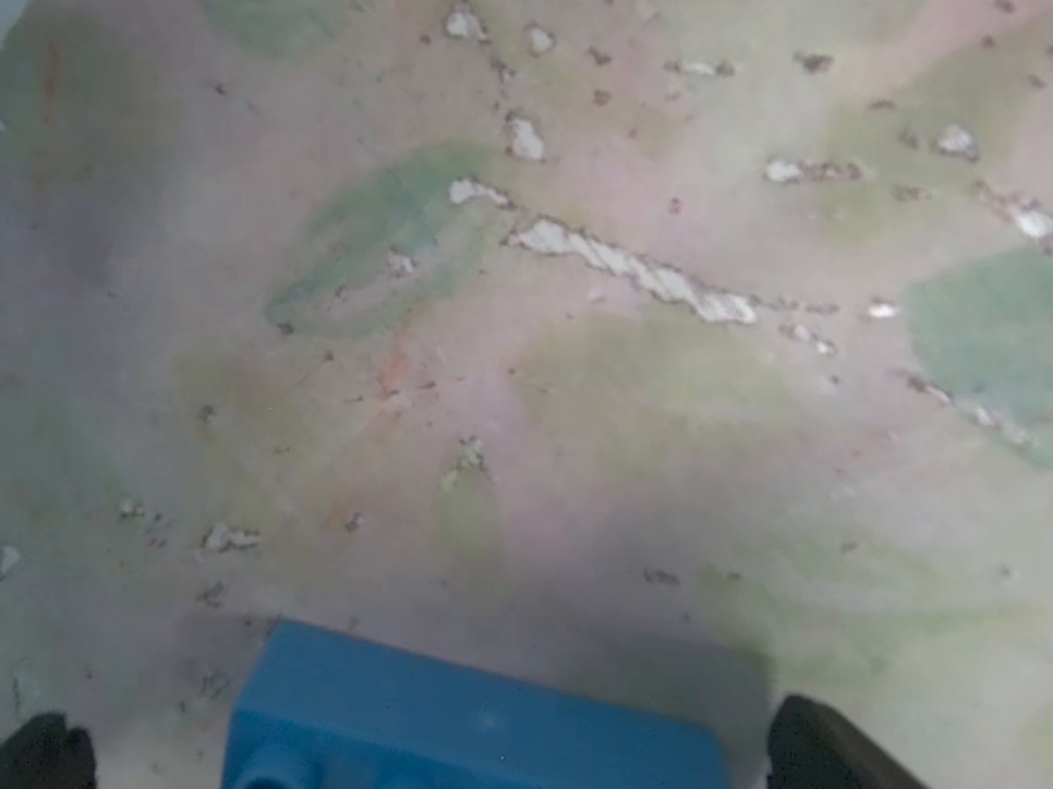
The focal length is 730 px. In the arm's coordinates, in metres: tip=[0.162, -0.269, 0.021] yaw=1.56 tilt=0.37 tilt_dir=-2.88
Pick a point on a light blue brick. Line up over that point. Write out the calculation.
Light blue brick: pixel (481, 784)
Going straight down, the gripper lands at: (428, 720)
Offset right in the picture ~ 0.007 m
Offset up in the picture ~ 0.000 m
Picture right, in the arm's axes = (cos(yaw), sin(yaw)) = (cos(1.56), sin(1.56)) = (0.011, 1.000)
Picture up, in the arm's axes = (-sin(yaw), cos(yaw)) = (-1.000, 0.011)
Move = offset right * picture right + offset up * picture up = 0.007 * (0.011, 1.000) + 0.000 * (-1.000, 0.011) = (0.000, 0.007) m
Goal = tip + move = (0.162, -0.269) + (0.000, 0.007) = (0.162, -0.262) m
Length of the move = sqrt(0.000**2 + 0.007**2) = 0.007 m
Lined up already (within 0.02 m)? 0.007 < 0.02, so yes
